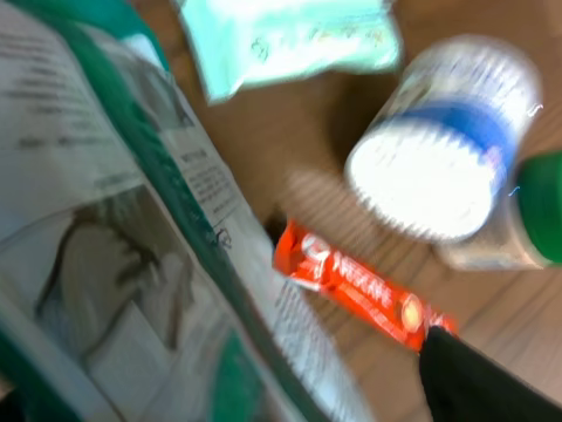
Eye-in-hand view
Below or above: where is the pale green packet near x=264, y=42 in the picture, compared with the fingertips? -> above
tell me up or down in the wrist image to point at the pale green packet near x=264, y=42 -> up
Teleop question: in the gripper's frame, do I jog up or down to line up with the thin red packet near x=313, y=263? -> down
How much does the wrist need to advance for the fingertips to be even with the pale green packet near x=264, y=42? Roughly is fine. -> 13 centimetres
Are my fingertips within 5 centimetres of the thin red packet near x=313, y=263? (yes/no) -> no
